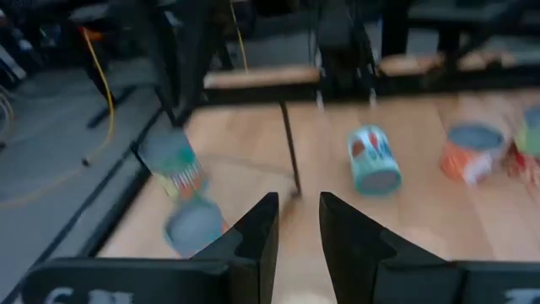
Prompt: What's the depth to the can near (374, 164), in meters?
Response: Depth: 0.357 m.

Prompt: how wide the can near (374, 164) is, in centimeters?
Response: Best guess: 5.6 cm.

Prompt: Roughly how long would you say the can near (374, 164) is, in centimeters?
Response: About 10.5 cm, I think.

